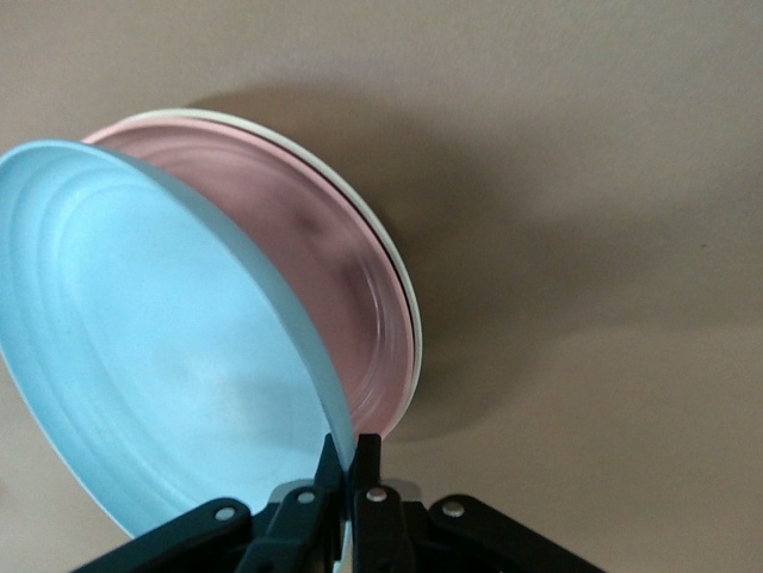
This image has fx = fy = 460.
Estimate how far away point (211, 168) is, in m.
0.19
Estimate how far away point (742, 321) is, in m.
0.18
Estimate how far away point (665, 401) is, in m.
0.20
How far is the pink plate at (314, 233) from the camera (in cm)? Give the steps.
True size ≈ 14.3 cm
Edges: (172, 117), (415, 377)
Size in the image = sqrt((415 - 172)^2 + (377 - 117)^2) = 356 px
Distance from the camera = focal length * true size / size in the image = 460 * 14.3 / 356 = 18.5 cm
